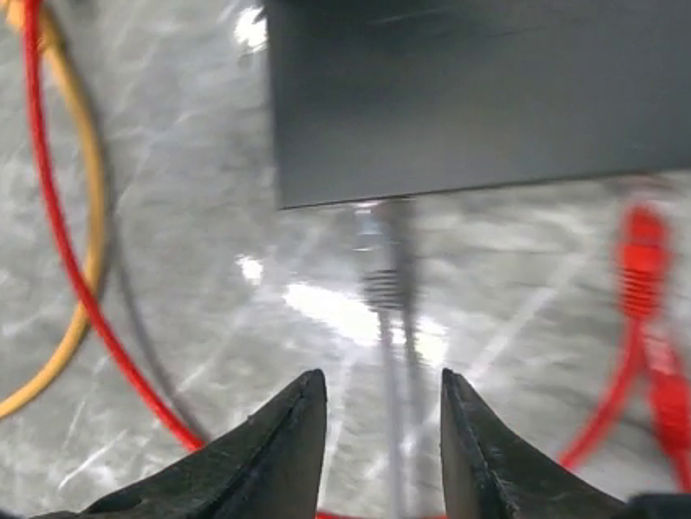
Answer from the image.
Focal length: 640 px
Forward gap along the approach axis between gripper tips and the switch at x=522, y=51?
Something like 4.5 in.
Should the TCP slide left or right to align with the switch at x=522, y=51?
Hmm, right.
